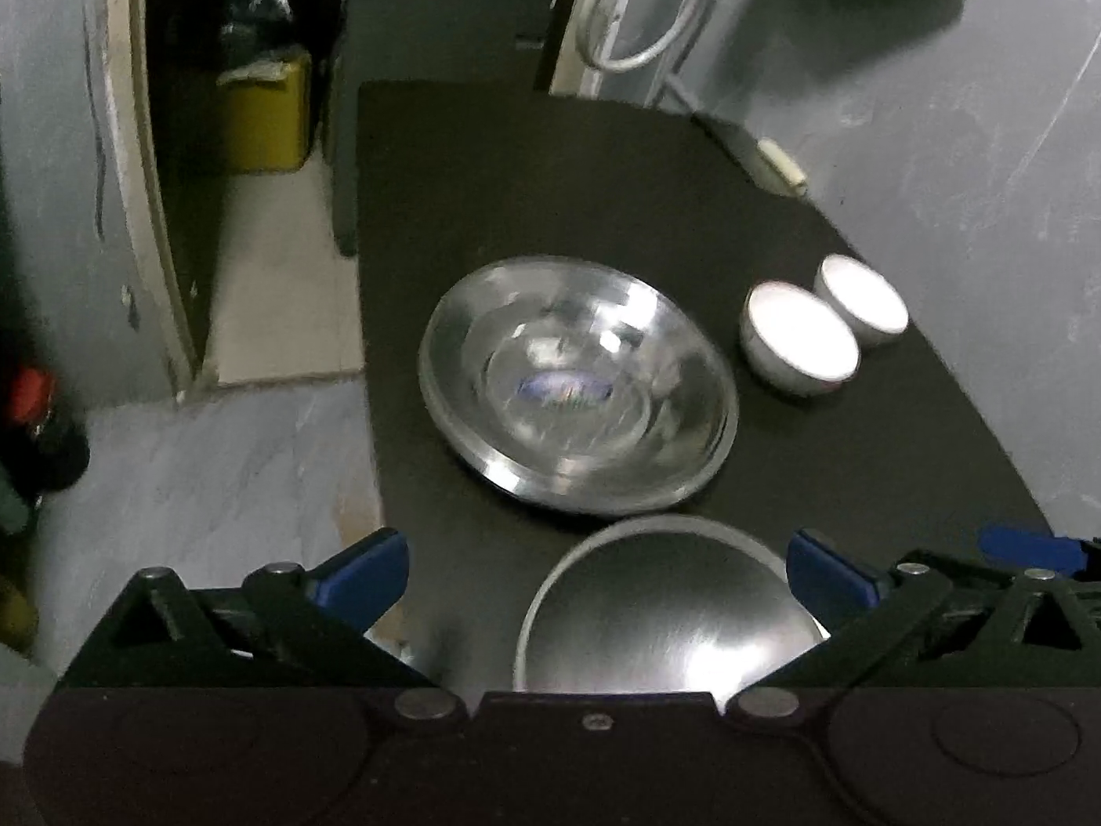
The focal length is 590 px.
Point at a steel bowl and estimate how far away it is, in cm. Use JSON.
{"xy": [562, 374], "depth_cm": 30.9}
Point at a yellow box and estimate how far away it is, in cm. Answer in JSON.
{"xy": [262, 99], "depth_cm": 130.6}
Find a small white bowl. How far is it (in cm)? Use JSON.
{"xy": [797, 343], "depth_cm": 36.8}
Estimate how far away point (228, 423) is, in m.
1.006
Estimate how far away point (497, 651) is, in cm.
21.8
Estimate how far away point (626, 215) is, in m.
0.458
